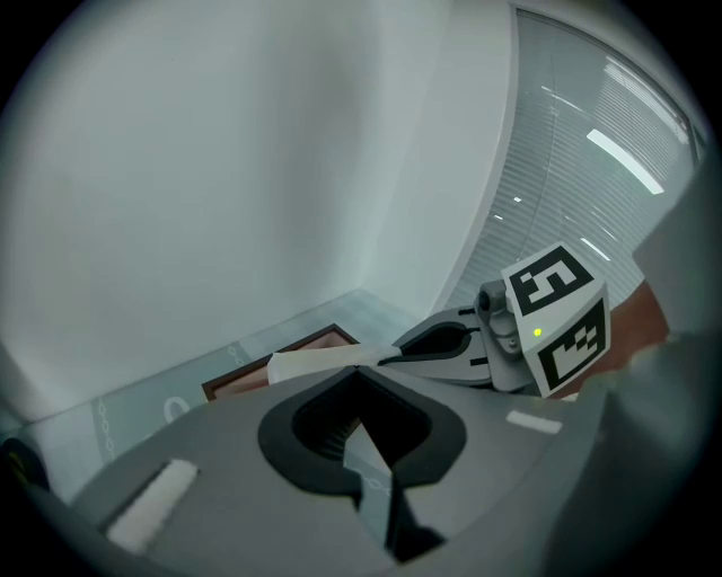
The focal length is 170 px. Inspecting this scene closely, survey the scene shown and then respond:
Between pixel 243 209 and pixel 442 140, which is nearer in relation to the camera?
pixel 243 209

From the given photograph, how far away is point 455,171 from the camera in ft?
1.395

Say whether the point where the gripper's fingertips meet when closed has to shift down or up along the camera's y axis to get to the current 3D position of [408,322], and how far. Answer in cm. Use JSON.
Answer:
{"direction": "down", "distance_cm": 6.0}

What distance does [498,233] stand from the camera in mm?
427

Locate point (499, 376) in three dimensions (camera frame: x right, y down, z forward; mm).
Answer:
(91, 60, 87)

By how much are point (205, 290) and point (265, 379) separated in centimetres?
14.8

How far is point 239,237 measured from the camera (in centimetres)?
20.1

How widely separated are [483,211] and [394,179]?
11.50 inches

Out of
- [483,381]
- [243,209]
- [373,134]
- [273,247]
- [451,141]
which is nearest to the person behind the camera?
[483,381]

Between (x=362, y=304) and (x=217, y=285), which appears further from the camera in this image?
(x=362, y=304)

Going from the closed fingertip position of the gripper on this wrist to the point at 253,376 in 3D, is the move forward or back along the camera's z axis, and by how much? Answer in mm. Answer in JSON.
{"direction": "forward", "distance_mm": 39}

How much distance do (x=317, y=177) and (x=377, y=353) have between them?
0.955 ft

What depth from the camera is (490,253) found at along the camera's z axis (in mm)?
449

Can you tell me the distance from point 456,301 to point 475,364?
1.565 ft

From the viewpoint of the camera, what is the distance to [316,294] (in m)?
0.423

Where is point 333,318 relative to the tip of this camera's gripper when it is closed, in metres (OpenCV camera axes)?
(-0.078, 0.026, 0.313)

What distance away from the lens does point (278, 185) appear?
213 mm

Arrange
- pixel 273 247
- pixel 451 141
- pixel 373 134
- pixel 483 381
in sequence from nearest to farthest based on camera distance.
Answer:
pixel 483 381
pixel 273 247
pixel 373 134
pixel 451 141

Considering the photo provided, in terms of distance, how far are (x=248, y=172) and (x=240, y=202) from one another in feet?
0.128

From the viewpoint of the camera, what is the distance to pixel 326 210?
321mm

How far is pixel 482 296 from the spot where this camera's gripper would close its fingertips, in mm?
106

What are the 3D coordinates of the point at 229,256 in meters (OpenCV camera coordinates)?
(-0.182, -0.043, 0.199)

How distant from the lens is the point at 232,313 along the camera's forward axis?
239 millimetres

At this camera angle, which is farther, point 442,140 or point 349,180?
point 442,140

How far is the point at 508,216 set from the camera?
401 mm

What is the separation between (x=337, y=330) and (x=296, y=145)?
28.9 cm

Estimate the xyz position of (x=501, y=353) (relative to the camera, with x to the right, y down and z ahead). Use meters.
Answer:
(0.100, 0.047, 0.096)
